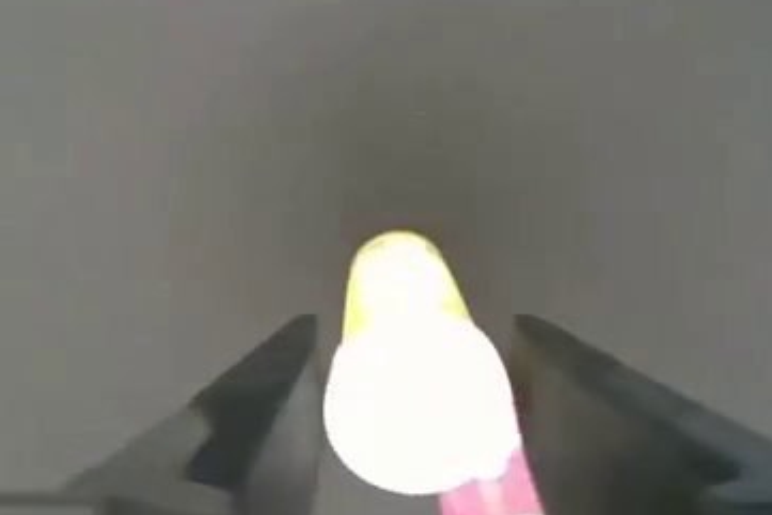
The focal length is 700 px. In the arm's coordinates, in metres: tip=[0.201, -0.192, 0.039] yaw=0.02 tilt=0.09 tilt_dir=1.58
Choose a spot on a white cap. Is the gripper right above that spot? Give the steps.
White cap: at (413, 381)
Spot straight below the gripper: (409, 347)
Offset right in the image: about 0.000 m
Offset up in the image: about 0.001 m
Image right, in the arm's axes = (cos(yaw), sin(yaw)) = (cos(0.02), sin(0.02)) = (1.000, 0.020)
Image up, in the arm's axes = (-sin(yaw), cos(yaw)) = (-0.020, 1.000)
Move = offset right * image right + offset up * image up = 0.000 * (1.000, 0.020) + 0.001 * (-0.020, 1.000) = (0.000, 0.001) m
New position = tip + move = (0.201, -0.192) + (0.000, 0.001) = (0.201, -0.191) m
Distance to move = sqrt(0.000^2 + 0.001^2) = 0.001 m
Lined up (within 0.02 m)? 0.001 < 0.02, so yes
